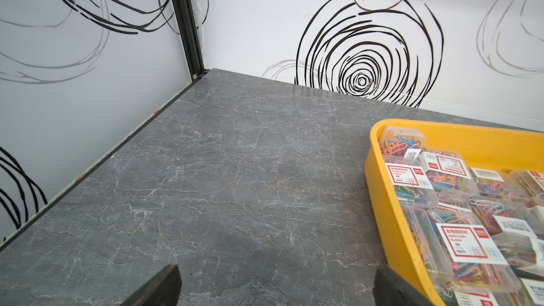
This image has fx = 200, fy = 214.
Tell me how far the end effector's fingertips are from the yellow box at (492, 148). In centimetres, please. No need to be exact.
Distance is 38 cm.
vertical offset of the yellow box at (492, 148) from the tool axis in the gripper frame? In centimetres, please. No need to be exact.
It's 4 cm down in the gripper's frame.
